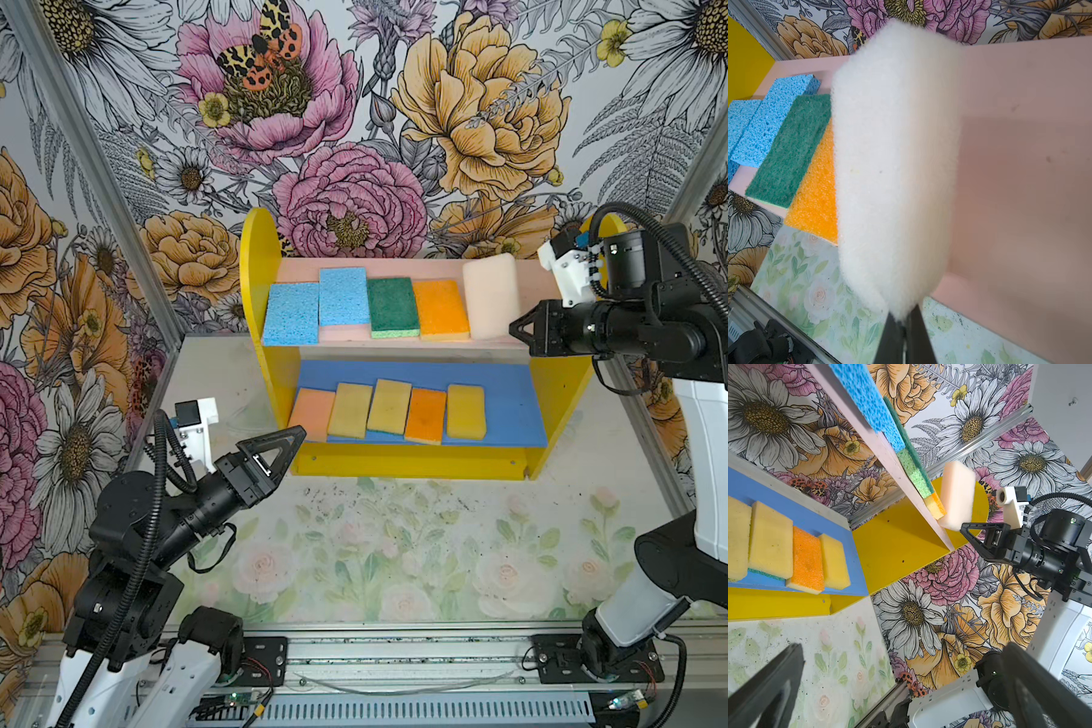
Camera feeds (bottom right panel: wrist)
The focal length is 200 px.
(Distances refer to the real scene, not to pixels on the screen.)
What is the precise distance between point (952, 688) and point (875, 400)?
52.0 cm

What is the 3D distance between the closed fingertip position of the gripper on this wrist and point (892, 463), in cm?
16.1

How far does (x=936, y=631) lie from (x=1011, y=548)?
0.587 metres

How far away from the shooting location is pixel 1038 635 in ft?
1.371

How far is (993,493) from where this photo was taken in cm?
87.5

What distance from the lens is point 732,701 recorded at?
0.206ft

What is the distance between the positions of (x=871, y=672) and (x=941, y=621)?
12.75 inches

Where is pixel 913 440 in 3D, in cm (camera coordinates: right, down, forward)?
(1.1, -39.0, 79.9)

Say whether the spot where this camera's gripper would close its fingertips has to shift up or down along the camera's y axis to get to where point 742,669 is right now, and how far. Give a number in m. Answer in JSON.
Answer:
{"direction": "down", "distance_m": 0.157}

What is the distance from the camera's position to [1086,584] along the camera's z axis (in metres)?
0.364

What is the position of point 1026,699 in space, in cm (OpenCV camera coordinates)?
(4.7, 5.8, 8.7)

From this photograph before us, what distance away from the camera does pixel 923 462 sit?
0.930 meters

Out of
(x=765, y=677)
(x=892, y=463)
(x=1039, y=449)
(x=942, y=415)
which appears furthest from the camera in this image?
(x=1039, y=449)

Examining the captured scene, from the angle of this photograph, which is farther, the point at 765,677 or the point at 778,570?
the point at 778,570

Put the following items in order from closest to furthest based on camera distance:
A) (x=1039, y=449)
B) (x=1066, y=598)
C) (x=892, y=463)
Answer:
(x=892, y=463), (x=1066, y=598), (x=1039, y=449)

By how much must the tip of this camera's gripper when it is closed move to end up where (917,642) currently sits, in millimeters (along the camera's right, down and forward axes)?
(32, 326, 768)

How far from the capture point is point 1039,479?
824mm

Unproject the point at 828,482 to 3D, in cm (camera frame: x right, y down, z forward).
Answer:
(-32.8, -23.9, 80.3)

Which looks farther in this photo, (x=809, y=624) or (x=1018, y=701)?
(x=809, y=624)

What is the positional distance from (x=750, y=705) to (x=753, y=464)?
2.466 feet

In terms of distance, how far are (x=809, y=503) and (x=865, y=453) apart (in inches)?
10.74

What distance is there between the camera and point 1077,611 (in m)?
0.382

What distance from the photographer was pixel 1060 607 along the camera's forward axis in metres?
0.393

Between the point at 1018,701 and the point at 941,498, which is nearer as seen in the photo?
the point at 1018,701

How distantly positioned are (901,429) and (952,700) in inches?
19.52

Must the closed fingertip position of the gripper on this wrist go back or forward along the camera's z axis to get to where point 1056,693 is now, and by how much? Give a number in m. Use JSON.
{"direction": "back", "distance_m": 0.025}

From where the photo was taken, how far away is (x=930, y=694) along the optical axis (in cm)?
49.1
